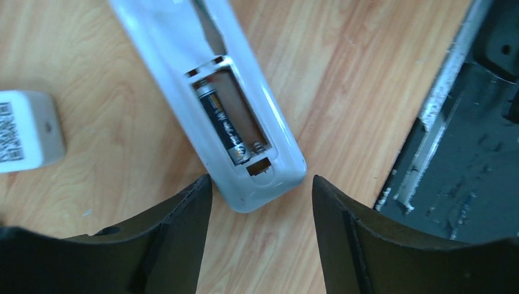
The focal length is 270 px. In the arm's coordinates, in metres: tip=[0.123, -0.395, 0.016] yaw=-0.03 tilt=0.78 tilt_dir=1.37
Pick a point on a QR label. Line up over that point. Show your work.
QR label: pixel (11, 152)
Spot straight below the gripper: (261, 180)
Error right in the picture ≈ -0.114 m
Error up in the picture ≈ 0.019 m
Picture right, in the arm's axes = (cos(yaw), sin(yaw)) = (cos(-0.03), sin(-0.03)) = (1.000, -0.030)
Picture up, in the arm's axes = (-sin(yaw), cos(yaw)) = (0.030, 1.000)
Move = error right × picture right + error up × picture up = -0.114 × (1.000, -0.030) + 0.019 × (0.030, 1.000) = (-0.113, 0.022) m
Target = tip + move = (0.123, -0.395) + (-0.113, 0.022) = (0.010, -0.373) m
Length of the move = √((-0.113)² + 0.022²) = 0.115 m
Lined up before the move (within 0.02 m)? 0.115 ≥ 0.02, so no
